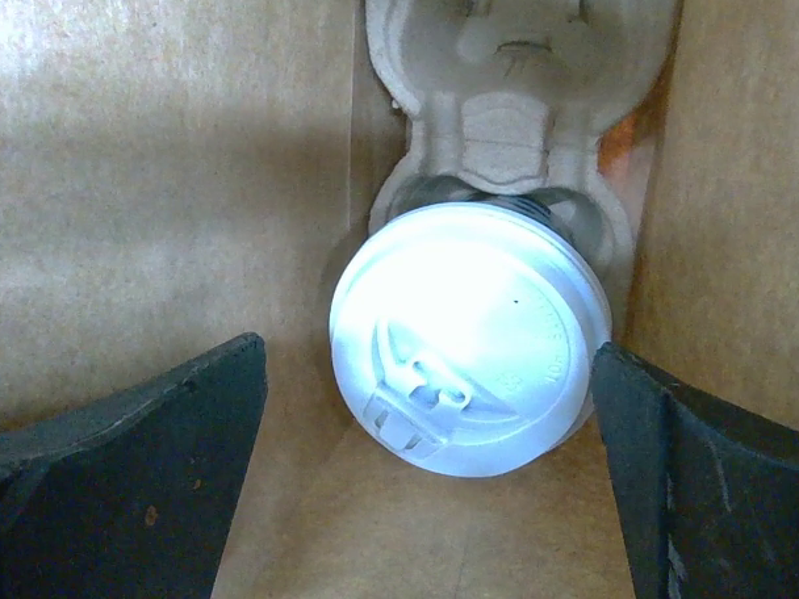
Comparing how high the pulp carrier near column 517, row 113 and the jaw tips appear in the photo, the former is higher.
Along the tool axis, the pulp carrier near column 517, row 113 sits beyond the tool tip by 10cm.
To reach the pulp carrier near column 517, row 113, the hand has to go right.
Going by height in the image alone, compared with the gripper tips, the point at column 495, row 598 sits lower.
